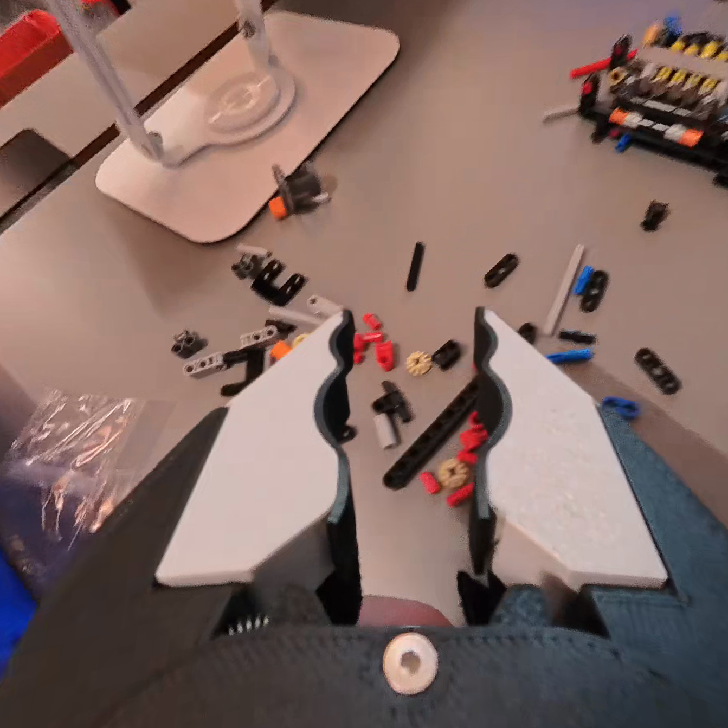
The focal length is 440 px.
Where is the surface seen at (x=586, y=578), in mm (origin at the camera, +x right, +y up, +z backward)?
(32, -30, -58)

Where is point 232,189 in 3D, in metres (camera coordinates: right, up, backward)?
(-0.088, 0.122, -0.318)

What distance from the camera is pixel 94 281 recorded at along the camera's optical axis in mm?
324

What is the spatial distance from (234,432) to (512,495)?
5.4cm

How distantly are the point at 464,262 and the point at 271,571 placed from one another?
0.677 feet

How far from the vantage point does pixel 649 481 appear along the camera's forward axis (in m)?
0.071

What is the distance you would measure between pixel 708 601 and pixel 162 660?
0.070 metres

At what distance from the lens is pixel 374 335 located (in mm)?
231

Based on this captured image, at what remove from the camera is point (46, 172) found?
40.4 cm

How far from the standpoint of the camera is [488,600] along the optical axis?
0.170m

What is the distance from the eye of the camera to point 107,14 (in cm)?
239.1

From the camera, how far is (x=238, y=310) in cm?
27.4

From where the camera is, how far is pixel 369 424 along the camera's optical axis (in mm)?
217

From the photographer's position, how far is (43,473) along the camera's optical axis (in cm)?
25.9

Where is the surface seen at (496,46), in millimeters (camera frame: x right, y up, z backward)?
(99, 231, -307)
